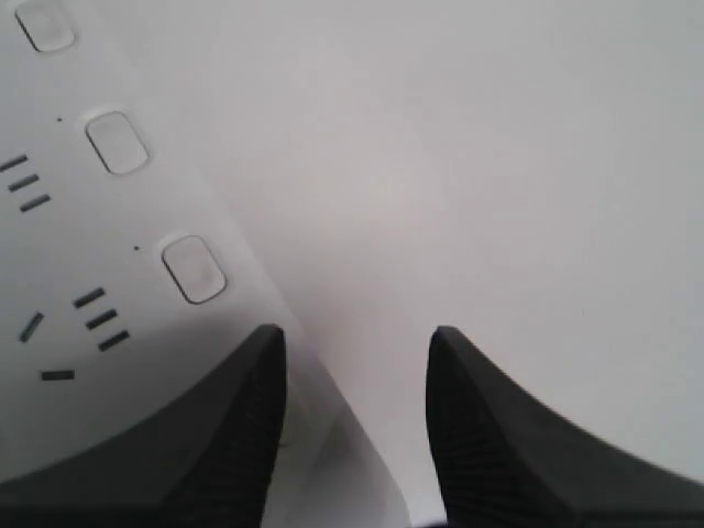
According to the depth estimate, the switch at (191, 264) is 14.4 centimetres from the camera.
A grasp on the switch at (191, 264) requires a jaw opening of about 1.1 centimetres.
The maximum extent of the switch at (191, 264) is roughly 1.8 centimetres.
